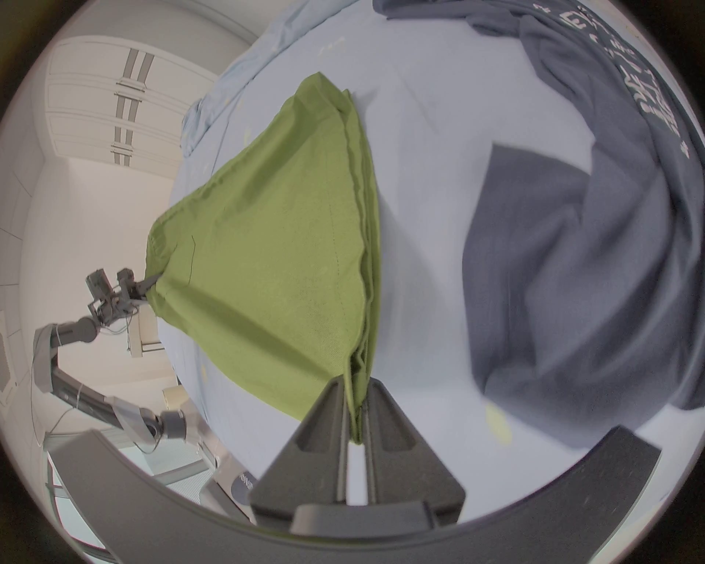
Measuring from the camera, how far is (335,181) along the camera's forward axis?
0.125 m

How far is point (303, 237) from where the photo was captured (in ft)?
0.448

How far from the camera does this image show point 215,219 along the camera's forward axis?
8.43 inches

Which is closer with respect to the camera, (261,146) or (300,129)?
(300,129)

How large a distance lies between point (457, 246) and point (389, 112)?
11.6 cm

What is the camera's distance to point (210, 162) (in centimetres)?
34.2

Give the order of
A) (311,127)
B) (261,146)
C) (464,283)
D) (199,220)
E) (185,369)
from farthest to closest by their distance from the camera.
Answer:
(185,369)
(199,220)
(261,146)
(311,127)
(464,283)

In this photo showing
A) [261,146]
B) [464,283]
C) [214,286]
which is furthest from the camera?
[214,286]

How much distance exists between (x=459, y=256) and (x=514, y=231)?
3.0 centimetres

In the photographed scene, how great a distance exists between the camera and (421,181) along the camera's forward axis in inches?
3.99

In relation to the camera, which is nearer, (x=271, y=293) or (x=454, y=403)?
(x=454, y=403)

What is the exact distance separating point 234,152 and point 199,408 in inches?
21.85

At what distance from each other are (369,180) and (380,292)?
7.3cm

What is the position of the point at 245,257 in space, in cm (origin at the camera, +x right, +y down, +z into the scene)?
(-10.5, -2.5, 17.3)

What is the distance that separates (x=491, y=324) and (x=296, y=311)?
0.400ft

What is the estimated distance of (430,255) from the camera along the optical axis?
9.7cm

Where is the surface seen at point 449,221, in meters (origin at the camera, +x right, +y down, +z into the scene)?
(0.053, -0.032, 0.093)

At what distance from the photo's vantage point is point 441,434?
85mm

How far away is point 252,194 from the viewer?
174mm

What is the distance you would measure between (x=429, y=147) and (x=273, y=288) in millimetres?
153

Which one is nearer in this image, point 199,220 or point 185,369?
point 199,220

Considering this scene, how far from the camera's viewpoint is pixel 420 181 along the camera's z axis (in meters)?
0.101

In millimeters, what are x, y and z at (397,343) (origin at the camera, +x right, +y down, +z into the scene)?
(26, 35, 104)
